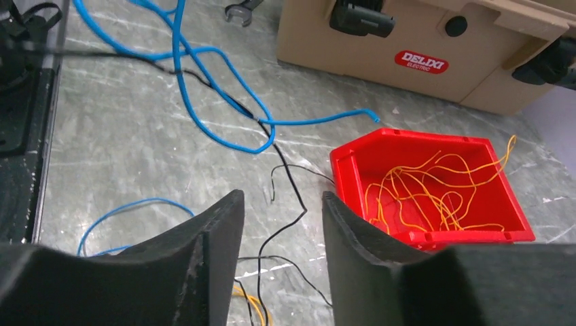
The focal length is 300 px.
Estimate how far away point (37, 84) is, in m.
0.321
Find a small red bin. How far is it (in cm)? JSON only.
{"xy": [388, 149], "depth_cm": 32.8}
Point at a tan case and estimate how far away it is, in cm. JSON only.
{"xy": [515, 26], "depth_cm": 32.7}
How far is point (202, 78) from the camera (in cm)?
38.8
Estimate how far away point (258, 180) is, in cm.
33.2
